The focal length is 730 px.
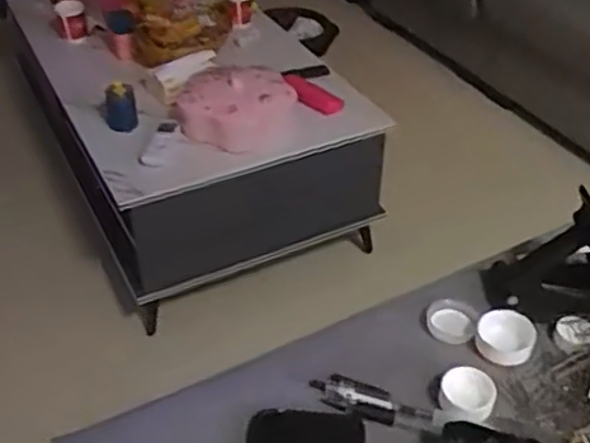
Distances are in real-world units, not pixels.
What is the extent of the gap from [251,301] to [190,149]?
1.730 ft

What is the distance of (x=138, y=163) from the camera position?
1374mm

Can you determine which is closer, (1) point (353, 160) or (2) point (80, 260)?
(1) point (353, 160)

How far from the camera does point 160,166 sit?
4.460ft

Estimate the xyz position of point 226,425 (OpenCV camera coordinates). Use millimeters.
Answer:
(-49, 145, 522)

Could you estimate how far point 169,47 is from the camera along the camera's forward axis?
1555mm

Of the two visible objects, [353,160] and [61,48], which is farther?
[61,48]

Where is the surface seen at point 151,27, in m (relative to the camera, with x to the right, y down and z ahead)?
(-0.323, -0.438, 1.635)

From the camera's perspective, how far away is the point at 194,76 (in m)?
1.495

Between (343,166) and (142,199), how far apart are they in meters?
0.421

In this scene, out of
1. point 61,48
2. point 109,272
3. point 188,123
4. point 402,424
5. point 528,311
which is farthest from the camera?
point 61,48

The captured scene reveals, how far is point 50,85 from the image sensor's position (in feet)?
5.805

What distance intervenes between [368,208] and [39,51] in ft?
3.050

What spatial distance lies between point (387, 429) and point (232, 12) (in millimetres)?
1412

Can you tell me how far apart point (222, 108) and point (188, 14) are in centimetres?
44.0

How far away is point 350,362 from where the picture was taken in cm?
56.0

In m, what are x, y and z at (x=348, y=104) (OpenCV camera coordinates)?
(0.112, -0.245, 1.536)

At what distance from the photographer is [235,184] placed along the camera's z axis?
1.364m

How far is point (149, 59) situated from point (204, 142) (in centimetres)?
36.1

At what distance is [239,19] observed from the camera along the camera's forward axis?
1.800m

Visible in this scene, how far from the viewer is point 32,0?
1.940 metres

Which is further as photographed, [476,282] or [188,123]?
[188,123]

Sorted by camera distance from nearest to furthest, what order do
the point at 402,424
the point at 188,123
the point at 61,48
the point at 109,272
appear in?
the point at 402,424 → the point at 188,123 → the point at 109,272 → the point at 61,48
